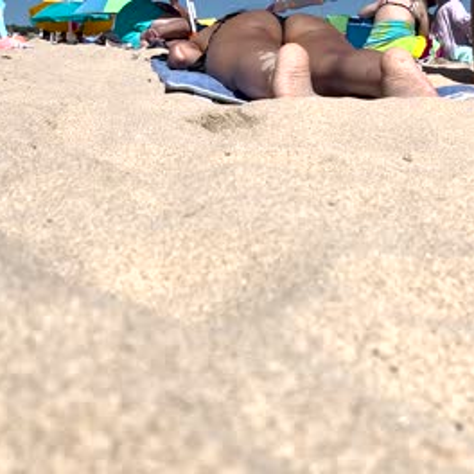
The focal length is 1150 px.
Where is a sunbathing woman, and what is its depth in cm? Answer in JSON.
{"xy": [295, 60], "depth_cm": 462.2}
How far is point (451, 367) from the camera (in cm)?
269.9
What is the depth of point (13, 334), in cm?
253.0
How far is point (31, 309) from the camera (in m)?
2.585
